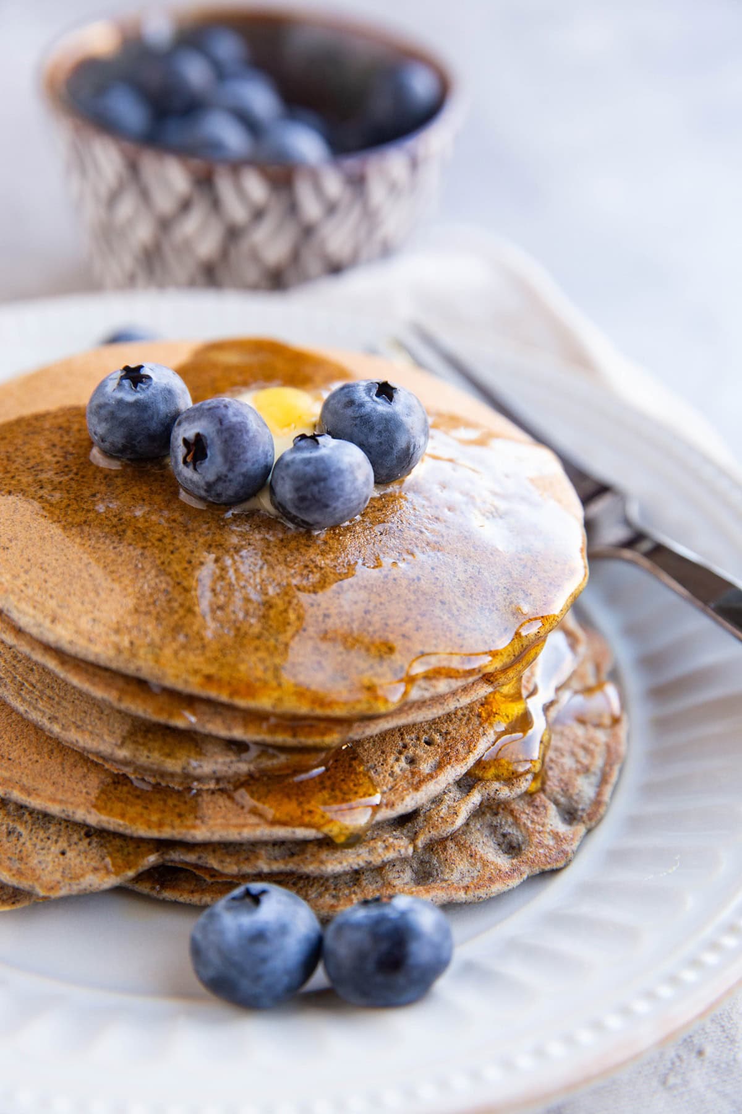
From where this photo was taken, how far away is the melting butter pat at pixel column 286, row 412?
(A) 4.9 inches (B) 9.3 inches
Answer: B
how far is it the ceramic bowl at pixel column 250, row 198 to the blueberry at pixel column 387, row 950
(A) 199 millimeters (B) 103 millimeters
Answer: A
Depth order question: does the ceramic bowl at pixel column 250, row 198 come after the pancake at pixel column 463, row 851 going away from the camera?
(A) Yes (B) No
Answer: A
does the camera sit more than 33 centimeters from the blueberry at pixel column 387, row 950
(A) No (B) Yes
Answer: A
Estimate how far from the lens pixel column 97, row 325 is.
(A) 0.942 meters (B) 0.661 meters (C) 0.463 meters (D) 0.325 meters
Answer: D
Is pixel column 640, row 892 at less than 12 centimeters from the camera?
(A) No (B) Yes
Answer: A
